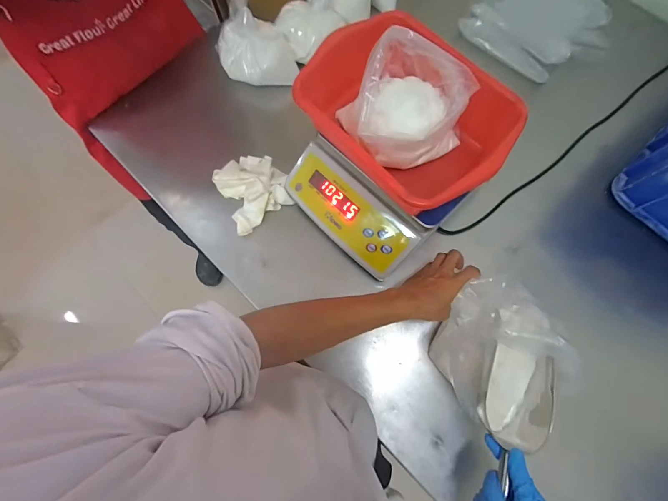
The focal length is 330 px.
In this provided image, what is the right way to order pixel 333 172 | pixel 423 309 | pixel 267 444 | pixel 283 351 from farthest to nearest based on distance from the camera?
pixel 333 172 → pixel 423 309 → pixel 283 351 → pixel 267 444

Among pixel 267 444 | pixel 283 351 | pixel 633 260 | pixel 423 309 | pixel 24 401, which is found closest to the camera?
pixel 24 401

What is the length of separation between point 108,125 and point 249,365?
0.690 metres

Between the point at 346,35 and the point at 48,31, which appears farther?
the point at 48,31

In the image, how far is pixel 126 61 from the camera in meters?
0.664

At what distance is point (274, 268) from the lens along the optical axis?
60.1cm

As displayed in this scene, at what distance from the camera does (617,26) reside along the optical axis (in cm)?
73.0

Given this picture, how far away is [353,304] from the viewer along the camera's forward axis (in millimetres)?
441

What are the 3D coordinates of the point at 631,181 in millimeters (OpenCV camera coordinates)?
(544, -126, 602)

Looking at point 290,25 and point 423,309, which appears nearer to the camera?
point 423,309

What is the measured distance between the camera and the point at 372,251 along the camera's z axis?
54.5cm

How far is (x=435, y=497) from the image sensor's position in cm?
50.5

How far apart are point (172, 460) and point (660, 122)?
94.0cm

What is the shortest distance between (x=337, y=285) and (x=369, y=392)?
18.8cm

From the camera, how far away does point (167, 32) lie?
0.709 meters

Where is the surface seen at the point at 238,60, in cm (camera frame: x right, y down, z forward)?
(-19.4, -38.8, 67.0)

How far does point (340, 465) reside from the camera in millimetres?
297

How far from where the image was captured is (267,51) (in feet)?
2.138

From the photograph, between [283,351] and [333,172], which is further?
[333,172]

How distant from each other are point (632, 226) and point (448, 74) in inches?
19.95

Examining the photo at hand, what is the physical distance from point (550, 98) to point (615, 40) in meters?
0.206

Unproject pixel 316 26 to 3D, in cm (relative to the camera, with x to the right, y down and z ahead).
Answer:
(-3.6, -46.0, 67.4)

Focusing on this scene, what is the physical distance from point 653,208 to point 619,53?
0.382 m
